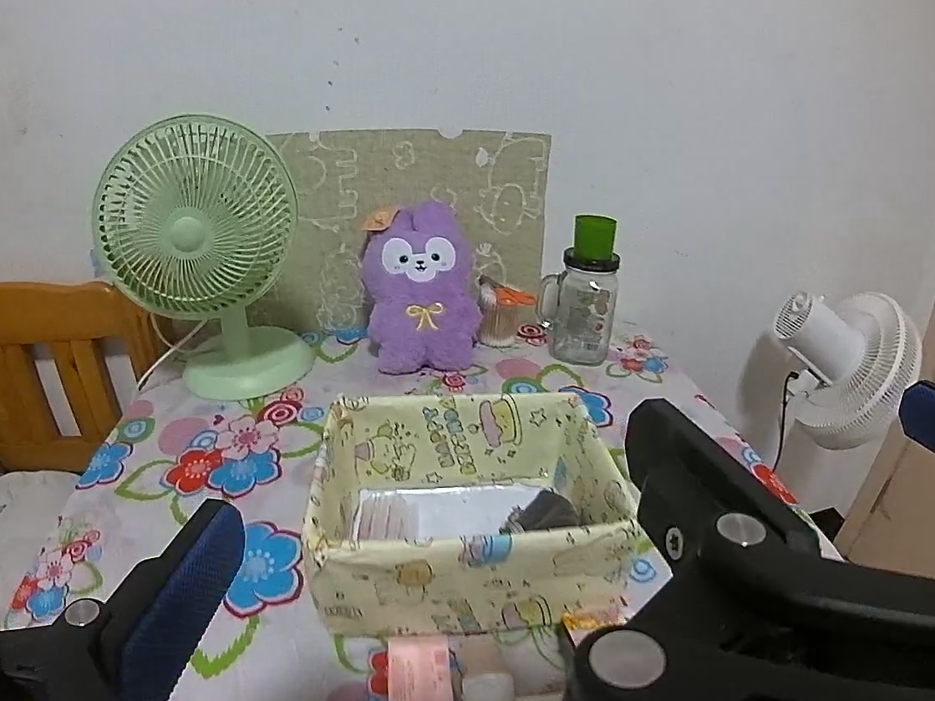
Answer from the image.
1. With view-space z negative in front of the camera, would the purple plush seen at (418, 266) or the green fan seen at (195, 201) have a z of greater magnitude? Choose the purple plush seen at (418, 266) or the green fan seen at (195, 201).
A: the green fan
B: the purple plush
B
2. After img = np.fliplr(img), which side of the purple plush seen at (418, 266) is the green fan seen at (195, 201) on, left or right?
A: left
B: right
B
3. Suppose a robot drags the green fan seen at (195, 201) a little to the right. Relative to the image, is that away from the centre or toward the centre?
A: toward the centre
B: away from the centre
A
